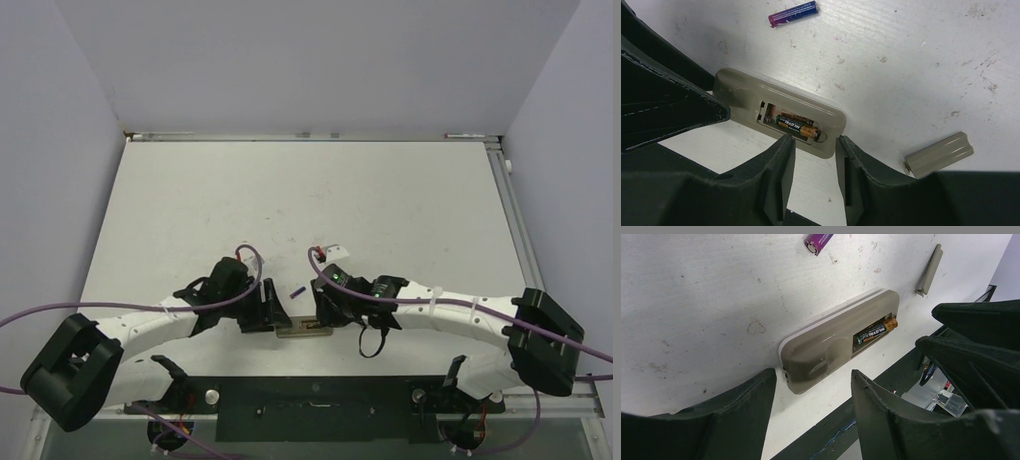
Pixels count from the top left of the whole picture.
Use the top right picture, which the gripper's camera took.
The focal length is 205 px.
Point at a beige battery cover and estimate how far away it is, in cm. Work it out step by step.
Position in the image: (940, 154)
Endpoints: (907, 169), (968, 142)
Apparent span = sqrt((968 - 907)^2 + (169 - 142)^2) = 67 px
Real span ≈ 5.7 cm
Distance = focal length * real span / apparent span = 205 * 5.7 / 67 = 17.4 cm
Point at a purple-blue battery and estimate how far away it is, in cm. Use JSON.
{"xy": [793, 13], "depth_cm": 17.2}
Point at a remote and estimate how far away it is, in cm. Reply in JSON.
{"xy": [738, 92], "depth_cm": 18.9}
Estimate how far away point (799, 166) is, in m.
0.221
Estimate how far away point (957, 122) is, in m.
0.178
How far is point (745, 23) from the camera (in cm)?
19.1
